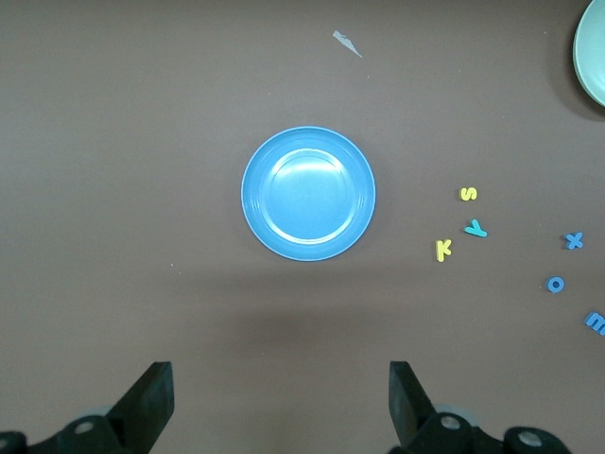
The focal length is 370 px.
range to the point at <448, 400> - 59.7 centimetres
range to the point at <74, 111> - 55.0 centimetres
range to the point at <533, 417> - 60.0 centimetres
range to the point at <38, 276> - 57.5 centimetres
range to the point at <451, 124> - 55.4 centimetres
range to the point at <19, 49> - 54.1 centimetres
